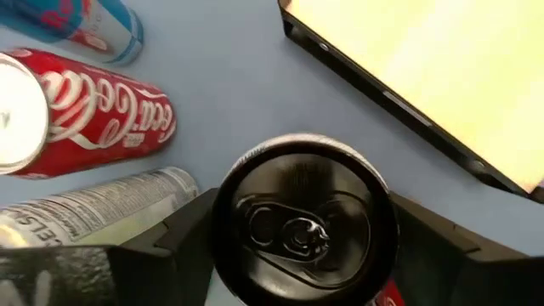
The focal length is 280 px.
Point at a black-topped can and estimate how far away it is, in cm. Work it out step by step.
Location: (304, 233)
Opposite edges: (213, 219), (395, 219)
Size in pixels = 395 − 213 = 182 px
True size ≈ 5.3 cm
Depth = focal length × true size / size in pixels = 280 × 5.3 / 182 = 8.2 cm
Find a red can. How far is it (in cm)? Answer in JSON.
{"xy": [87, 118], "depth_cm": 13.9}
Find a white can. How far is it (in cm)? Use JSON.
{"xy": [103, 213], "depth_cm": 13.4}
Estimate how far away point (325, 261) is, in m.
0.080
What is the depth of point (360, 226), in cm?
7.8
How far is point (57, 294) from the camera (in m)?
0.037
